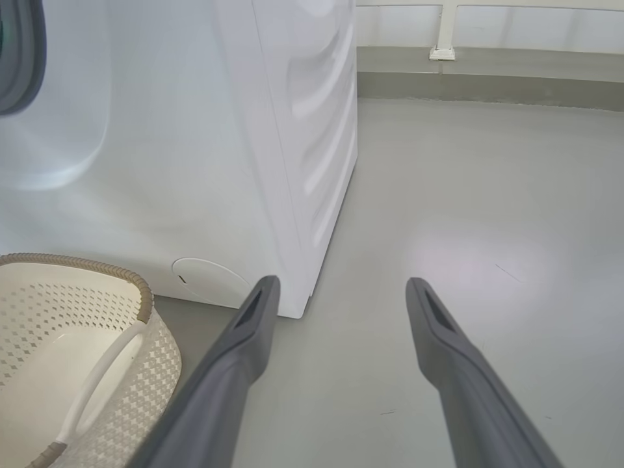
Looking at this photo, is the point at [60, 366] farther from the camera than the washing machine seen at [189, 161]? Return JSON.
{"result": true}
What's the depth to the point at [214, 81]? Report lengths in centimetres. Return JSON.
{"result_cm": 20.0}
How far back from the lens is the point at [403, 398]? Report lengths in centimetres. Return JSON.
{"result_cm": 35.1}
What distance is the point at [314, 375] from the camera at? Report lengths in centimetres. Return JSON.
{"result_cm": 38.4}
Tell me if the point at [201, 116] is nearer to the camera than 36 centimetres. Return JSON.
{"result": true}
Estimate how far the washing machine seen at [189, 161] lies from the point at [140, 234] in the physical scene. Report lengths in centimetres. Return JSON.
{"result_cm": 14.5}
